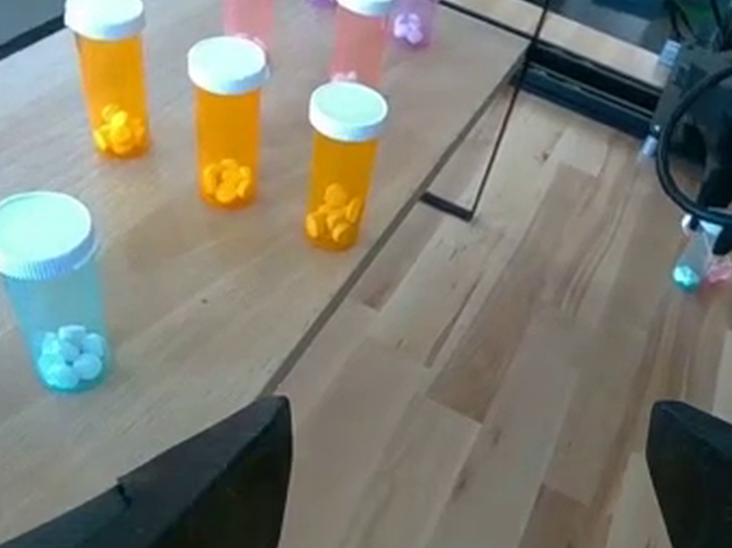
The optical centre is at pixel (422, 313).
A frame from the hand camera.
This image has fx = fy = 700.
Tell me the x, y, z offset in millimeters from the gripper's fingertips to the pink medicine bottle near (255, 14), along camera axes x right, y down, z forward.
-90, -163, 227

